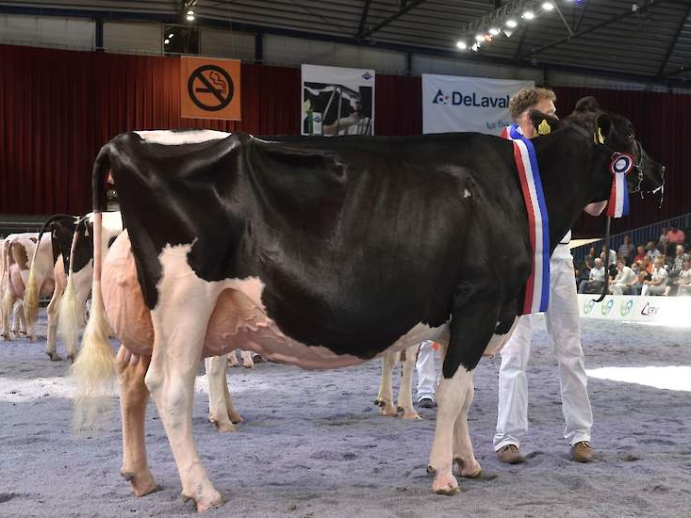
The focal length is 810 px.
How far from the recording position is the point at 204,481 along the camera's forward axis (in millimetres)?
3437

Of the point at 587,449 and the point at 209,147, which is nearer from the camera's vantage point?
the point at 209,147

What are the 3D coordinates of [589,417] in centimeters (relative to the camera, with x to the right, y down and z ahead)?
(134, 87, 438)

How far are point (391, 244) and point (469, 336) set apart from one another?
554mm

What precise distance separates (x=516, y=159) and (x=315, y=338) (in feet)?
4.37

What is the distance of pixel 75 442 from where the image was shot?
4.78m

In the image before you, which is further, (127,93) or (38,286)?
(127,93)

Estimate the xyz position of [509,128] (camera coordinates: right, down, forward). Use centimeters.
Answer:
(93, -74, 453)

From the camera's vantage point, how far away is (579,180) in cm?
407

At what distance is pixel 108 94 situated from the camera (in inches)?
915

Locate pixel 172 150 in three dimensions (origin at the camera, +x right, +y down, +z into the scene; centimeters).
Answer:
(-72, -46, 344)

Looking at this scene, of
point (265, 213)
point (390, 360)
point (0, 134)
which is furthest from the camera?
point (0, 134)

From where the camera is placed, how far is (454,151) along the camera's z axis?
12.4 ft

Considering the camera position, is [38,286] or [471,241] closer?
[471,241]

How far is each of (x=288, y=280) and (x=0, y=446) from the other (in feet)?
7.80

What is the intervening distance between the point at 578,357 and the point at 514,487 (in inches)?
40.9

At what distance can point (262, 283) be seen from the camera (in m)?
3.37

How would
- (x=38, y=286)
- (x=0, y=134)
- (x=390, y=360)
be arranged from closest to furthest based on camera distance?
(x=390, y=360) → (x=38, y=286) → (x=0, y=134)

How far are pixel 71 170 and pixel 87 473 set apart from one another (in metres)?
20.4

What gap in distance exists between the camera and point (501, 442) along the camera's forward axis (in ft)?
14.1

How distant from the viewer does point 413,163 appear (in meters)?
3.68

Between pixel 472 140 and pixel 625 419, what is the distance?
269 cm

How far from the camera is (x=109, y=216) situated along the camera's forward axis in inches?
229
